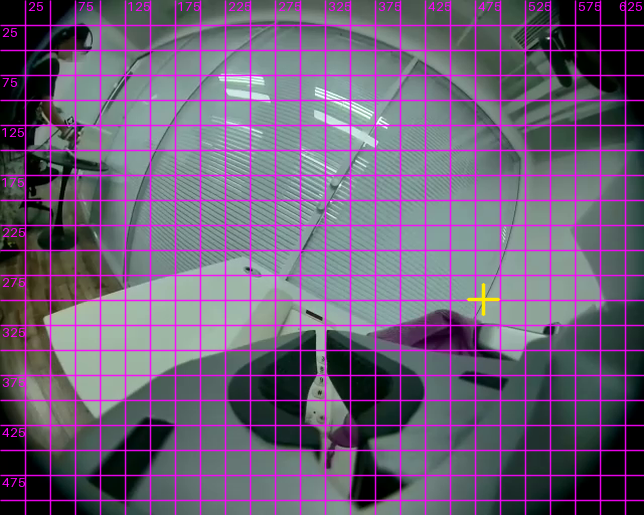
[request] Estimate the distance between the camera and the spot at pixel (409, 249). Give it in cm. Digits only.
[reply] 63.0
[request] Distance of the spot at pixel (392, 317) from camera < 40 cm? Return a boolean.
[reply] False
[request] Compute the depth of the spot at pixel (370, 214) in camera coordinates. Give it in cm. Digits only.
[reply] 61.2
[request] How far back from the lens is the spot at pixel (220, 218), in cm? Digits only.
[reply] 59.7
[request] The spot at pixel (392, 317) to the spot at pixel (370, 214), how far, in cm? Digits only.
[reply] 49.1
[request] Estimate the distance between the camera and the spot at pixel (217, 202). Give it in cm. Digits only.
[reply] 58.8
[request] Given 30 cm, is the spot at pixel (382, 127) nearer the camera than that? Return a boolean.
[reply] False
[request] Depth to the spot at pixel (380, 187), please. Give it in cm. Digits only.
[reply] 59.8
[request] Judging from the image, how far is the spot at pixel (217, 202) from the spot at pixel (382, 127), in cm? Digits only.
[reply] 83.9
